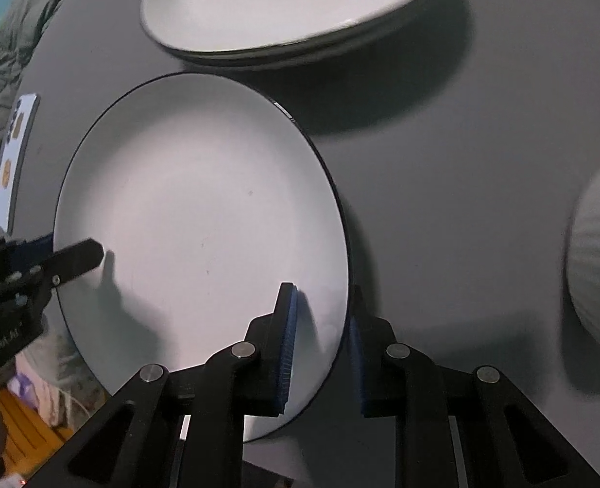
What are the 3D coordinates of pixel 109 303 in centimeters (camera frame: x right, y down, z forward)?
(-10.9, 3.6, 14.6)

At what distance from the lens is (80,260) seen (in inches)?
5.06

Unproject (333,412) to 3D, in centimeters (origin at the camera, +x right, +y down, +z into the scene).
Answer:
(1.4, 8.0, 12.6)

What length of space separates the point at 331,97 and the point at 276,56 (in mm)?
36

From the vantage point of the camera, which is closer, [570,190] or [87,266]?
[570,190]

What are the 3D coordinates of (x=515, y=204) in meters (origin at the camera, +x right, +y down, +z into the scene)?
(0.090, -0.015, 0.102)

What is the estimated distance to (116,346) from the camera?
0.141 meters

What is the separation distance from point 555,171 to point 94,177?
0.234 m

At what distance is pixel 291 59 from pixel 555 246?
0.135 meters

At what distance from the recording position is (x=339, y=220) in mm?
105

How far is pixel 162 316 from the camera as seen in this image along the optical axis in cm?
14.0

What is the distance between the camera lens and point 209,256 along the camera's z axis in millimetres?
134

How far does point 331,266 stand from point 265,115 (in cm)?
6.4

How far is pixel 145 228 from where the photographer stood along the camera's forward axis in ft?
0.465

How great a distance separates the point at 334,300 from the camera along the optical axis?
108 millimetres

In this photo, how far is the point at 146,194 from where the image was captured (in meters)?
0.140

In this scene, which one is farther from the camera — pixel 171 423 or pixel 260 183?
pixel 260 183

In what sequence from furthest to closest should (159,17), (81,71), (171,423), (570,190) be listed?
(81,71), (159,17), (570,190), (171,423)

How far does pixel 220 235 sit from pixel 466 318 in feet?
0.370

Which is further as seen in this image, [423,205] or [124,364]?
[124,364]

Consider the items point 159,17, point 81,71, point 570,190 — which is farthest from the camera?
point 81,71

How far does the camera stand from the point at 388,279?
4.65 inches
